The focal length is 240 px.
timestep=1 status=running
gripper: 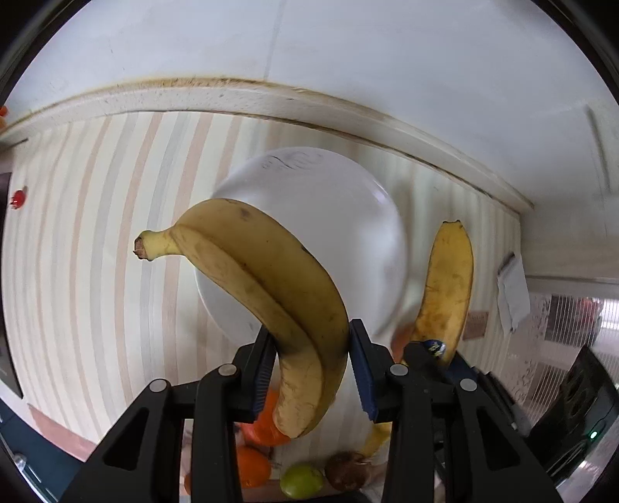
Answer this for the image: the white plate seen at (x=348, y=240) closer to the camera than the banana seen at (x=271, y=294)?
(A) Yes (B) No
(B) No

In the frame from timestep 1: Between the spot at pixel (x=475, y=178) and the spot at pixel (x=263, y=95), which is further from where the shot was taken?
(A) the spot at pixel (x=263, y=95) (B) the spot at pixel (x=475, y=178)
(B) the spot at pixel (x=475, y=178)

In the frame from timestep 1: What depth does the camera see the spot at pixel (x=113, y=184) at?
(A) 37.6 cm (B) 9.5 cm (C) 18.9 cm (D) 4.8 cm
(C) 18.9 cm

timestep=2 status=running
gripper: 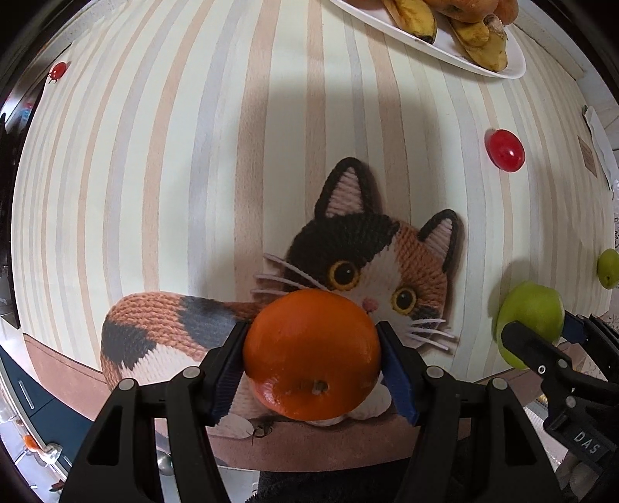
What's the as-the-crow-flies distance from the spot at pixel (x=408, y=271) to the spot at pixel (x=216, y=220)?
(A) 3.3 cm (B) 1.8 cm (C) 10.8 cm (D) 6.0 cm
(C) 10.8 cm

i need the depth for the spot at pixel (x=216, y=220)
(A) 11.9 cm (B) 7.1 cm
(A) 11.9 cm

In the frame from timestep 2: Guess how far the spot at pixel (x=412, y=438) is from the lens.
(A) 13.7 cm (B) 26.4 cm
(A) 13.7 cm

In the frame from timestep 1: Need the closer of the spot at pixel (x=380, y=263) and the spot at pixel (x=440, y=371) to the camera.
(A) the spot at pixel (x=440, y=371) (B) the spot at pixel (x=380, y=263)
(A) the spot at pixel (x=440, y=371)

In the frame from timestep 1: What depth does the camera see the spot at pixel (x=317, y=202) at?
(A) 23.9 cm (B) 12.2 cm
(A) 23.9 cm

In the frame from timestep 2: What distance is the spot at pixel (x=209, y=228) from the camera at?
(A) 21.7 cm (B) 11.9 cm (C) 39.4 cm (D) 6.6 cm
(B) 11.9 cm

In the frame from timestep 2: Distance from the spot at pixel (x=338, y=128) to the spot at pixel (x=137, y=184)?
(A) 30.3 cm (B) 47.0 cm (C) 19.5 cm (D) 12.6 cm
(D) 12.6 cm

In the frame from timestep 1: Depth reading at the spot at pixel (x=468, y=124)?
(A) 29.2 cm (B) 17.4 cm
(B) 17.4 cm

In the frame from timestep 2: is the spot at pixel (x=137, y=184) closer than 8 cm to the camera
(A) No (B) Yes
(A) No

